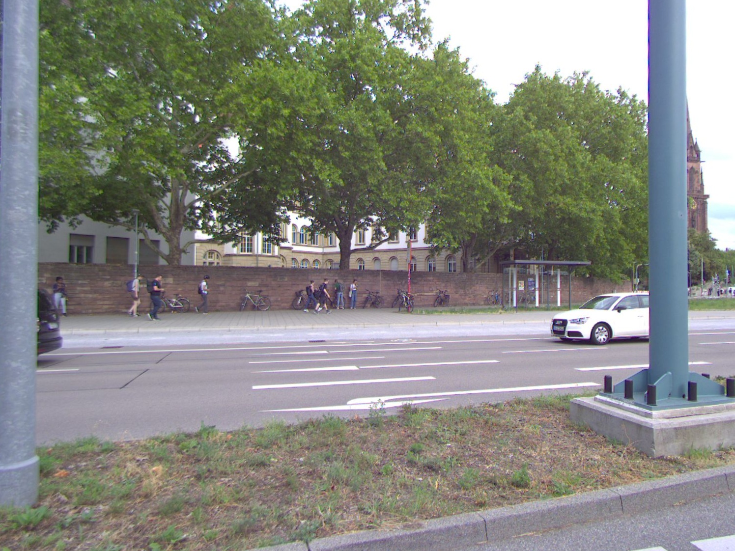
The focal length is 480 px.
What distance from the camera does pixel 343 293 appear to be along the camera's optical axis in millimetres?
28070

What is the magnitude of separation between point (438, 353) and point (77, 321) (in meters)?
7.57

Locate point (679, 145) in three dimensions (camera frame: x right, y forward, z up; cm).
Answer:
(289, 432, 116)

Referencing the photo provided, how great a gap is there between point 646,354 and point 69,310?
10.2 m

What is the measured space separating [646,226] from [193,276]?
74.1 feet

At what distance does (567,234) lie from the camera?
40.1 metres

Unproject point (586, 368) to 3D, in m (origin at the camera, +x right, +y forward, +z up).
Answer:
(3.88, 8.38, -1.58)

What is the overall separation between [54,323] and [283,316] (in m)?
10.6

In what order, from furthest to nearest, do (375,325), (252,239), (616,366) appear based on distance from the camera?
(252,239)
(375,325)
(616,366)

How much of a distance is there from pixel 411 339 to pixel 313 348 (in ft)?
10.6

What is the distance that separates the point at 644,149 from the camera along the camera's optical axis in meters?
4.52

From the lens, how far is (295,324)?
1835 centimetres

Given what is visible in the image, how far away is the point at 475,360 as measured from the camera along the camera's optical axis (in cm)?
966

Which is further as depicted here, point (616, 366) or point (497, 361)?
point (497, 361)

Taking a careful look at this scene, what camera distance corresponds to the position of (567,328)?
14.0m

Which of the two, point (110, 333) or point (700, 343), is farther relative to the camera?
point (110, 333)

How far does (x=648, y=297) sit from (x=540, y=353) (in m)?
6.33

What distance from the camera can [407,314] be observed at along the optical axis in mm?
20828

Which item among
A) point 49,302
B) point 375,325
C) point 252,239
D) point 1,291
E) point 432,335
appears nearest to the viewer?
point 1,291

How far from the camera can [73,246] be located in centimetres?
3002

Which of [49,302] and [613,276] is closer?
[49,302]

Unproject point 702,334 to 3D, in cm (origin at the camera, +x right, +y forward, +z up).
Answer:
(1009, 1403, -172)

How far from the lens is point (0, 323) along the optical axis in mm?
3018
